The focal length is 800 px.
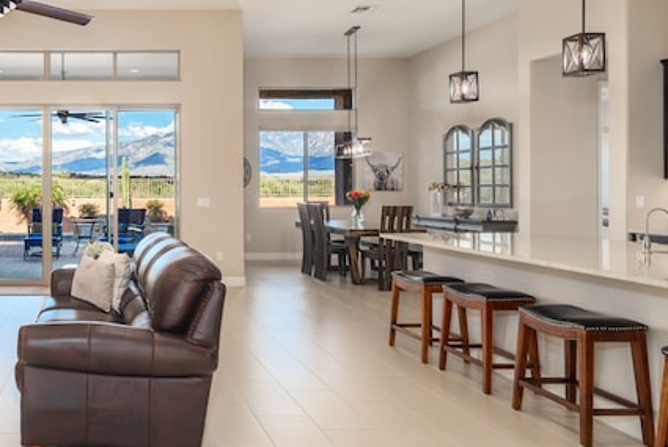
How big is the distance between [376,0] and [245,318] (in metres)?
4.27

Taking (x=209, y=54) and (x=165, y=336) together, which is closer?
(x=165, y=336)

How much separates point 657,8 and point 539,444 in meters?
4.79

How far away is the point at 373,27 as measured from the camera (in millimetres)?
11138

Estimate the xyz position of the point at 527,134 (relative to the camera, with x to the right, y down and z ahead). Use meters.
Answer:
(2.09, -0.96, 8.55)

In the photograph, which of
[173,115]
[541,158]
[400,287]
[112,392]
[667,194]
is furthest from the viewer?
[173,115]

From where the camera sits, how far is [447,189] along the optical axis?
12.1 meters

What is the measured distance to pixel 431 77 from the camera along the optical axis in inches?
505

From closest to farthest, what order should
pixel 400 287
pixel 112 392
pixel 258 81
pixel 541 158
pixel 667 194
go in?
pixel 112 392, pixel 400 287, pixel 667 194, pixel 541 158, pixel 258 81

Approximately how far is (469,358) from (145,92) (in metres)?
6.26

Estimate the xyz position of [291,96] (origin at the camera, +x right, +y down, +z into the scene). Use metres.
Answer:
(-0.74, -2.21, 13.88)

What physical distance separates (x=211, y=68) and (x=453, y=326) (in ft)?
17.1

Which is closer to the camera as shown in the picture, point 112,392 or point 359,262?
point 112,392

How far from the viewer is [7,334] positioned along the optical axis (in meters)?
6.76

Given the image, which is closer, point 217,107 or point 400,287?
point 400,287

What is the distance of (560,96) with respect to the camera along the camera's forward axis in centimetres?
853

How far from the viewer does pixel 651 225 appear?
7.17 meters

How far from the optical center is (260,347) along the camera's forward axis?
6211mm

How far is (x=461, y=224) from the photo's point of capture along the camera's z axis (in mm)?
10305

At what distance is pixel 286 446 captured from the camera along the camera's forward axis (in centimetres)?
375

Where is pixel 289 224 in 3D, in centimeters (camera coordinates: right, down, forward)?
(-77, 1, 1392)

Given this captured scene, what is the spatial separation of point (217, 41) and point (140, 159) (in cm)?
177

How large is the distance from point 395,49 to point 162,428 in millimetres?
10361
